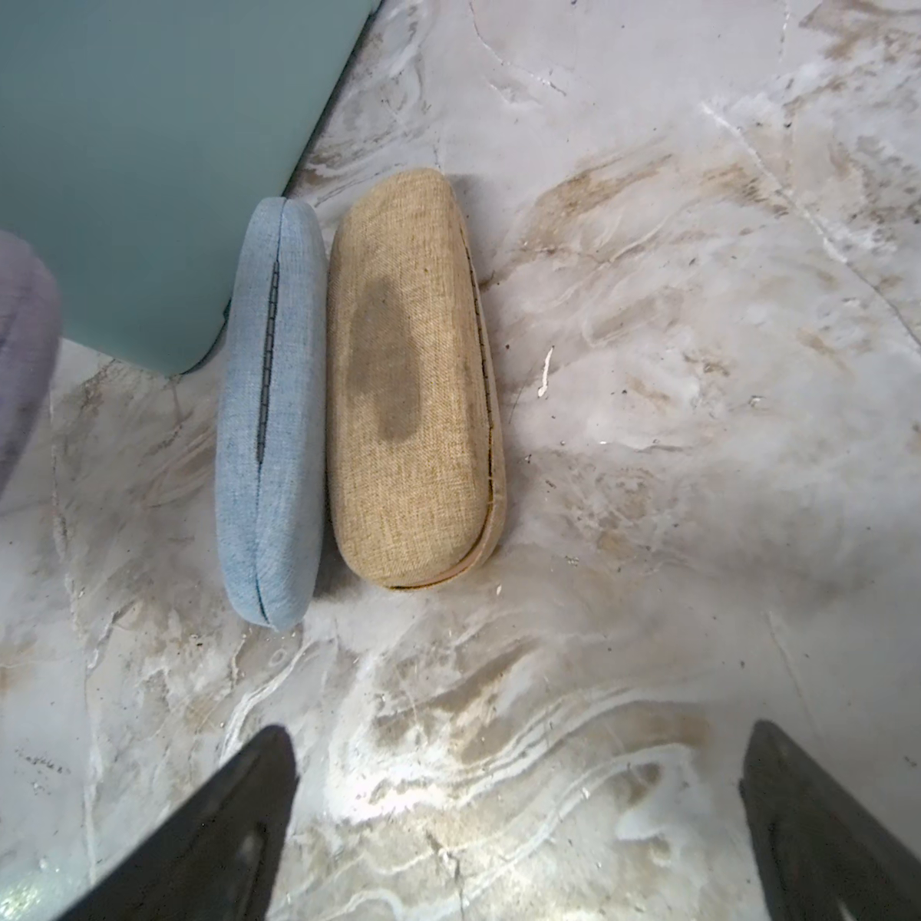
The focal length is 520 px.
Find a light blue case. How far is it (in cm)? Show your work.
Location: (271, 407)
Opposite edges: (268, 625), (274, 198)
Span in the image = √((274 − 268)² + (625 − 198)²) = 427 px
Actual span ≈ 15.1 cm
Distance = focal length × actual span / span in the image = 520 × 15.1 / 427 = 18.4 cm
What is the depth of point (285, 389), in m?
0.18
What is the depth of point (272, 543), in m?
0.17
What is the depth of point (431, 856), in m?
0.16
